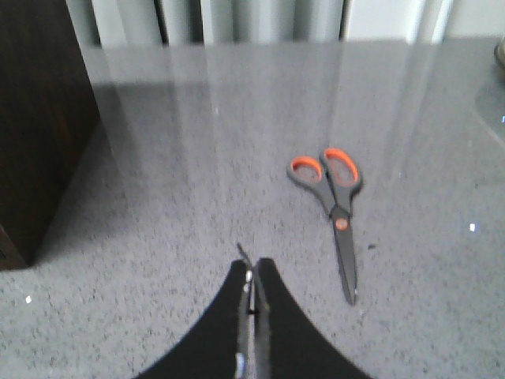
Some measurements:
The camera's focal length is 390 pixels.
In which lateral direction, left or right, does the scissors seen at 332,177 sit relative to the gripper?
Right

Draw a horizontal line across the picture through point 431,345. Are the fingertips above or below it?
Above

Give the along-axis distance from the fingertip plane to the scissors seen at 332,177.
~28.8 centimetres

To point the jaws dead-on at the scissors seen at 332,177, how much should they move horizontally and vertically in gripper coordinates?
Right: 8.6 centimetres, down: 7.0 centimetres

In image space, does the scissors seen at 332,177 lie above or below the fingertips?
Above

